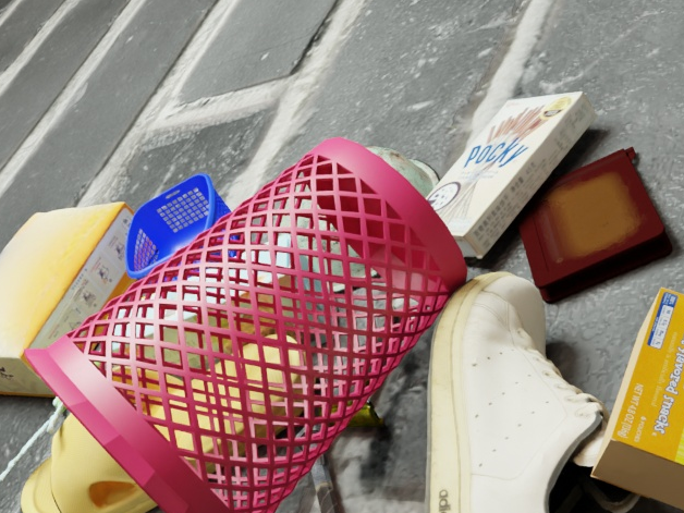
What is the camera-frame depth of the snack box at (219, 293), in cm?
77.8
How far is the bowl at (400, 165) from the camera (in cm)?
82.3
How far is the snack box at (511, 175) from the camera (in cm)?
74.5
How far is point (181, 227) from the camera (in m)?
0.879
